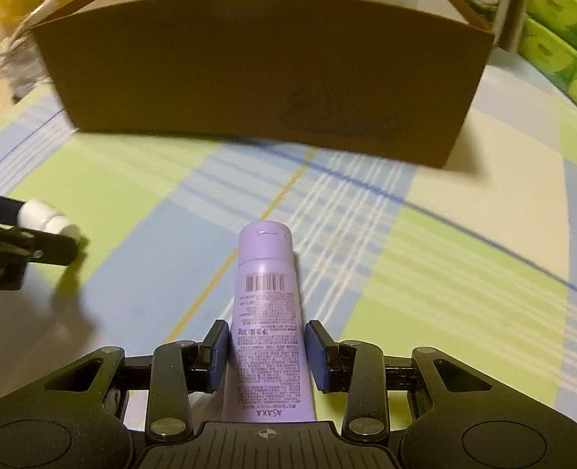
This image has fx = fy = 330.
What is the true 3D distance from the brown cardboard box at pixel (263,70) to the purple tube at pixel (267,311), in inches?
6.0 in
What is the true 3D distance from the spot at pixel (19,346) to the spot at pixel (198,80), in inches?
8.3 in
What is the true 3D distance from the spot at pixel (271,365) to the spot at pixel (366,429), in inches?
2.6 in
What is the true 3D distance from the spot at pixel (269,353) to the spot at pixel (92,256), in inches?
5.4 in
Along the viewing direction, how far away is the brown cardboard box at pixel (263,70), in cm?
19.9 cm
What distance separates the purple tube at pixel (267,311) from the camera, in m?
0.132 m
